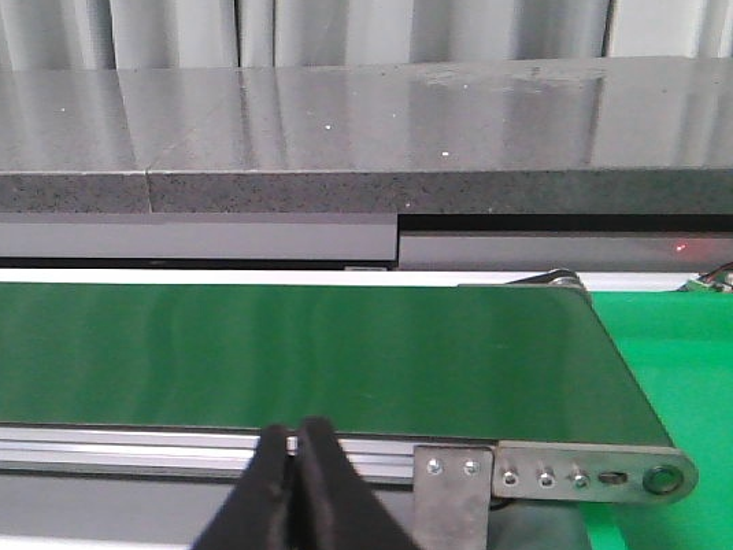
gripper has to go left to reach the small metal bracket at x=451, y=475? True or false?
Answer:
False.
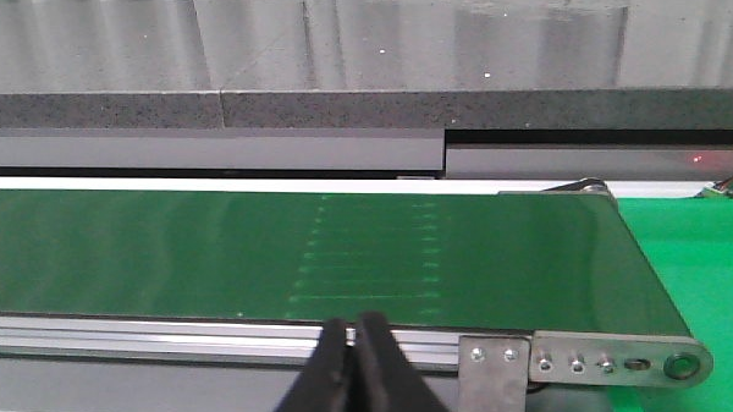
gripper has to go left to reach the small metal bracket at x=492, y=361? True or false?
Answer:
False.
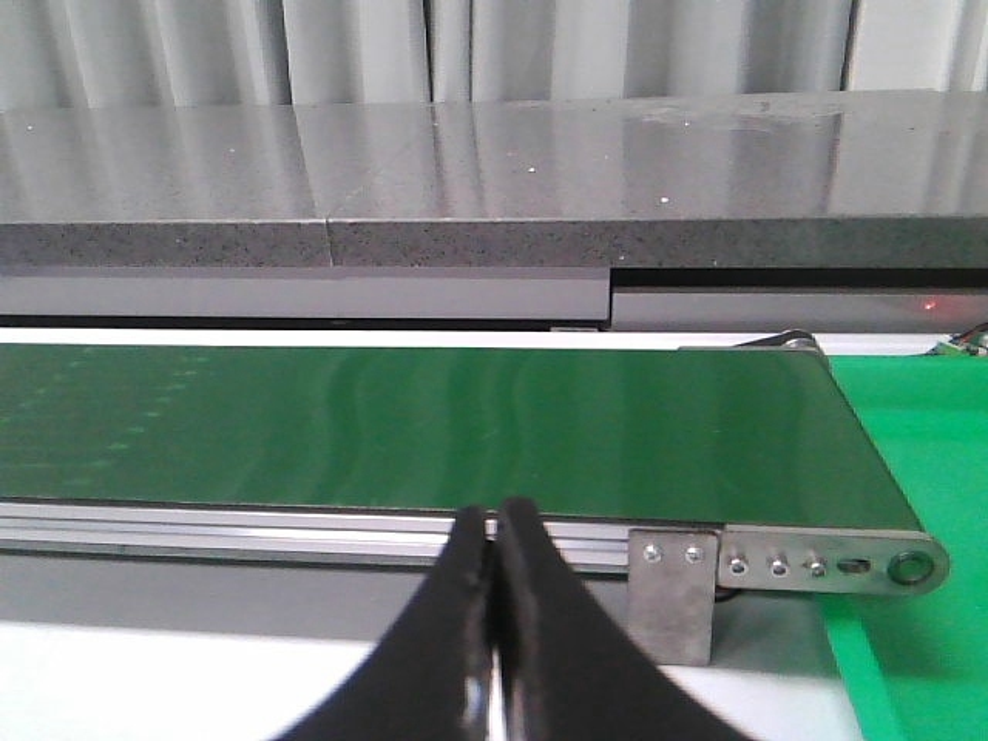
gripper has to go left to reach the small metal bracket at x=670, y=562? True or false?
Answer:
False.
